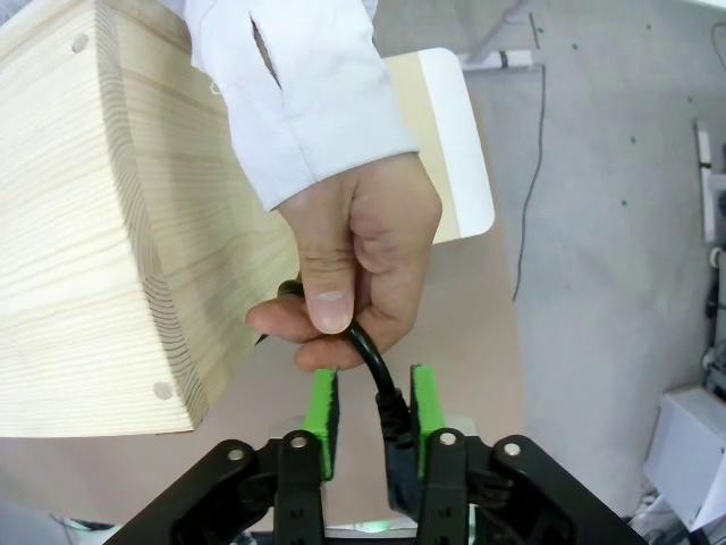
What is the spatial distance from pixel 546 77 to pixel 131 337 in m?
1.564

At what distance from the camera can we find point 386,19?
1.229m

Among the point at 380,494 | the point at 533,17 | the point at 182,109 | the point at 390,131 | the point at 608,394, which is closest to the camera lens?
the point at 390,131

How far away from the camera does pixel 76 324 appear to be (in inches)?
5.40

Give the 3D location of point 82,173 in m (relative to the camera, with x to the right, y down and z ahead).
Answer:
(-0.105, -0.040, 0.124)

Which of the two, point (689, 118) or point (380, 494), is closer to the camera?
point (380, 494)

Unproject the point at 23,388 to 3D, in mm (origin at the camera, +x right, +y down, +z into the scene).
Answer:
(-167, 53, 147)

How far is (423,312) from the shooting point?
49.2 centimetres

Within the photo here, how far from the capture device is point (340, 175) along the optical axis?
153 mm

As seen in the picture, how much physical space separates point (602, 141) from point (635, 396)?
1.155 m

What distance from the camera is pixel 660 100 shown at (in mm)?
1262

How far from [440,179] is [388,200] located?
267 mm

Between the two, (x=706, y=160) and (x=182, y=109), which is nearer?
(x=182, y=109)

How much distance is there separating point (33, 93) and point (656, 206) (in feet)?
6.052

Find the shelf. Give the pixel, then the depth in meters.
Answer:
[102, 227], 0.129 meters

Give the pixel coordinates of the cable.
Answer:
(381, 379)

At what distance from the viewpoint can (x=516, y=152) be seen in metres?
1.351

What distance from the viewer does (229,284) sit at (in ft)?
0.717

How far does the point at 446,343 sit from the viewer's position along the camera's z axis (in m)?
0.500
